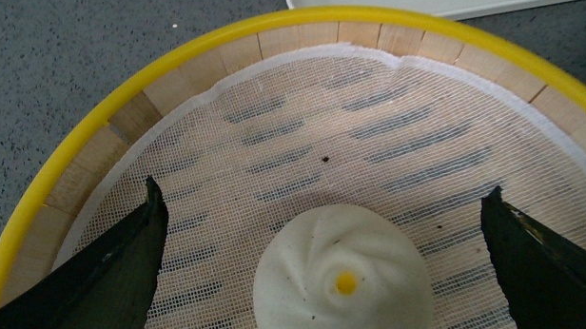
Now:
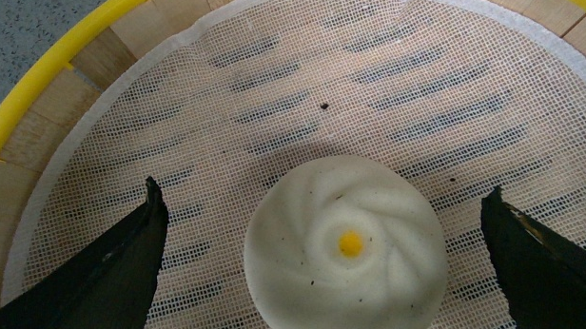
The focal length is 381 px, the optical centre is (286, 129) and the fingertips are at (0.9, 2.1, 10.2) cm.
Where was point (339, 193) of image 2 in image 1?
[337, 238]
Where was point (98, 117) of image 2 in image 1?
[126, 166]
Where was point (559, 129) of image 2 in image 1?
[534, 182]
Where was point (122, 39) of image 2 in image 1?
[151, 100]
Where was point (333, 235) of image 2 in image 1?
[331, 275]
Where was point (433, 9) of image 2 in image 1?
[420, 76]
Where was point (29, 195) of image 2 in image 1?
[64, 235]
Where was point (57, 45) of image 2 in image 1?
[99, 106]
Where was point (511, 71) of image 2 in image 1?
[489, 130]
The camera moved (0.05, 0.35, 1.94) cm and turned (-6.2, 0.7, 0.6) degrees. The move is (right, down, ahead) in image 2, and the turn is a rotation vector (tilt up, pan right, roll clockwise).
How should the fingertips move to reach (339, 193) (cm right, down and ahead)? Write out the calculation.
Same point in image 1: (337, 238)
Lens distortion: small
Corrected for the turn = (337, 238) rotated by (6.2, -0.7, -0.6) degrees = (332, 194)
Parallax in x = 332 − 339 = -7 px, too small to triangulate
Depth ≈ 10.2 cm
Right of the camera = (x − centre x) × depth ÷ focal length = (339 − 286) × 10.2 ÷ 381 = 1.4 cm
Down from the camera = (y − centre y) × depth ÷ focal length = (193 − 129) × 10.2 ÷ 381 = 1.7 cm
From the fingertips = (right, down, depth) − fingertips = (1.4, 1.7, 10.2) − (0.9, 2.1, 10.2) = (0.5, -0.4, 0.0) cm
Would closing now pinch that exact spot? yes
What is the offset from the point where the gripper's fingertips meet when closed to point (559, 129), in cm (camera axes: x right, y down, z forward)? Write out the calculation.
Same point in image 1: (534, 182)
Lens distortion: small
Corrected for the turn = (534, 182) rotated by (6.2, -0.7, -0.6) degrees = (526, 138)
Parallax in x = 526 − 559 = -33 px
Pixels from centre = 526 − 286 = 240 px
Depth = (focal length × move right − pixels from centre × move ahead) ÷ parallax = (381 × 0.05 − 240 × 1.94) ÷ (-33) = (19.05 − 465.6) ÷ (-33) = -446.55 ÷ (-33) = 13.5 cm
Right of the camera = (x − centre x) × depth ÷ focal length = (559 − 286) × 13.5 ÷ 381 = 9.7 cm
Down from the camera = (y − centre y) × depth ÷ focal length = (129 − 129) × 13.5 ÷ 381 = 0.0 cm
From the fingertips = (right, down, depth) − fingertips = (9.7, 0.0, 13.5) − (0.9, 2.1, 10.2) = (8.8, -2.1, 3.3) cm
Would closing now pinch that exact spot? no
